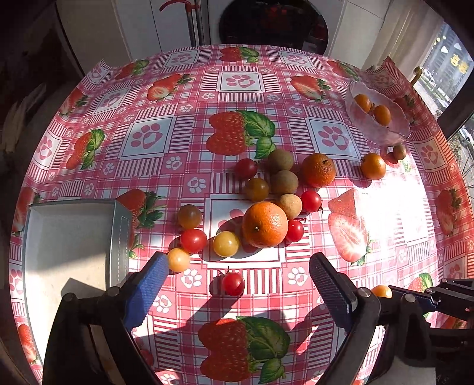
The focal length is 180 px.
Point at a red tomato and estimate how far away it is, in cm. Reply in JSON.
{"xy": [233, 283], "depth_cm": 14.4}
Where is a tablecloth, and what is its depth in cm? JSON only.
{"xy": [385, 207], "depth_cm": 18.4}
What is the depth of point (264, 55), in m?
0.309
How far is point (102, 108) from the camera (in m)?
0.254
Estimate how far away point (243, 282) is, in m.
0.149
